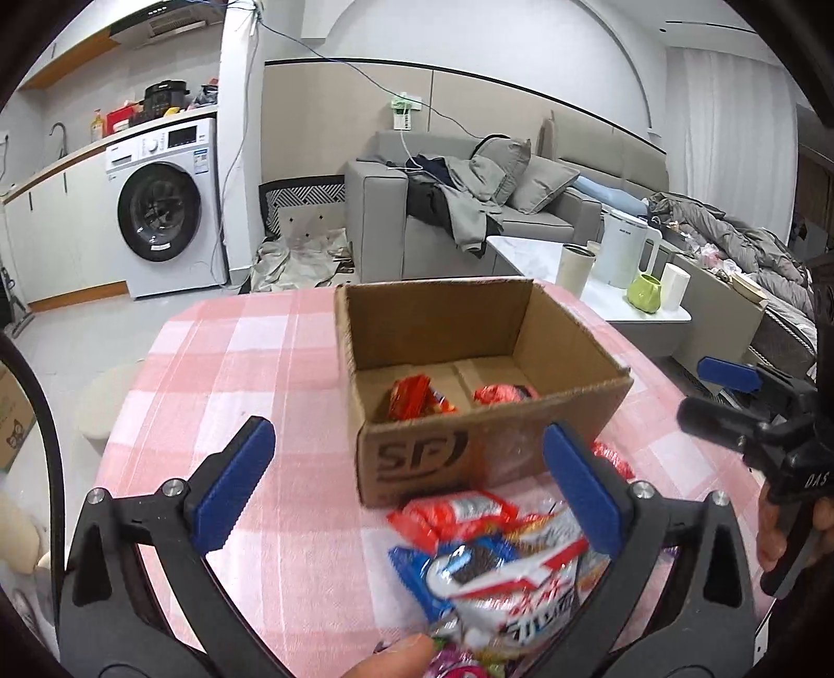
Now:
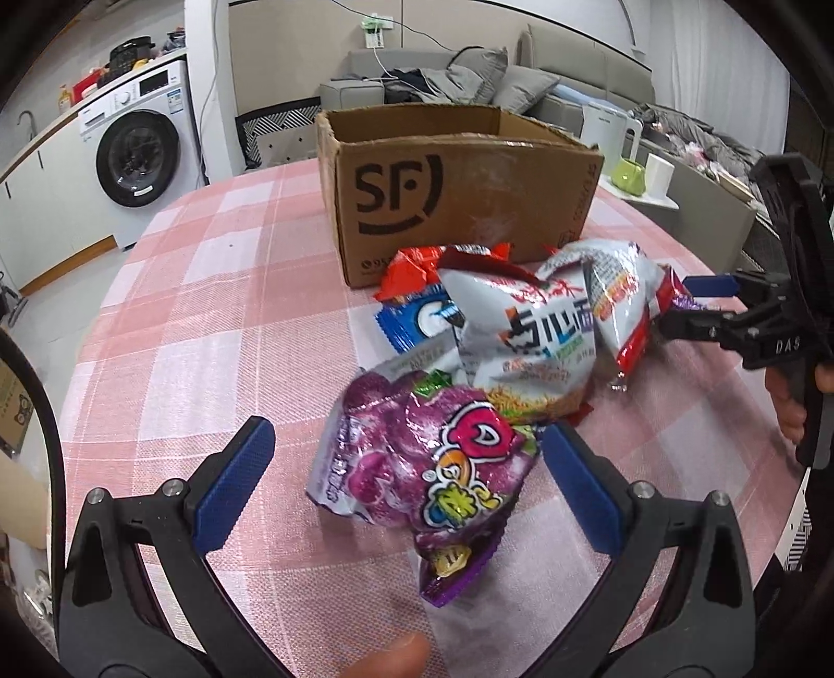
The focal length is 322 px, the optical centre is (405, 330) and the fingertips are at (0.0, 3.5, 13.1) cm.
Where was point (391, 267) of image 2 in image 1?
[405, 516]
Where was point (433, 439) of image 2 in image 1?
out of view
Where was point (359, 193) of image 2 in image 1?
[381, 460]
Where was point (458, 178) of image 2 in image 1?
[482, 439]
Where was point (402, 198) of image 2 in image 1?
[423, 460]
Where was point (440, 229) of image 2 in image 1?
[457, 472]
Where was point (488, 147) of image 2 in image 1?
[516, 415]
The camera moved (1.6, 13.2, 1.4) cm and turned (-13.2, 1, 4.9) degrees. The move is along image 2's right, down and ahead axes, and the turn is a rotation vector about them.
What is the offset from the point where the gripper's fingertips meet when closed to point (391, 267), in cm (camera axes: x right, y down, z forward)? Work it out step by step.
Same point in image 1: (405, 516)
Lens distortion: too large to triangulate
Depth ≈ 22.2 cm
Right of the camera = (x - centre x) × depth / focal length = (391 - 405) × 22.2 / 322 = -1.0 cm
Down from the camera = (y - centre y) × depth / focal length = (267 - 330) × 22.2 / 322 = -4.3 cm
Offset = (right, down, depth) - fingertips = (-1.0, -4.3, 22.2) - (0.0, 3.5, 13.1) = (-1.0, -7.8, 9.1) cm
Between the fingers? no
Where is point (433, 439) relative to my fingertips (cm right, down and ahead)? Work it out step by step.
Same point in image 1: out of view, so can't triangulate
Depth ≈ 11.0 cm
Right of the camera ≈ 1.0 cm
Down from the camera ≈ 3.9 cm
Offset = (right, down, depth) - fingertips = (1.0, 3.9, 11.0) - (0.0, 3.5, 13.1) = (1.0, 0.4, -2.1) cm
Between the fingers? yes
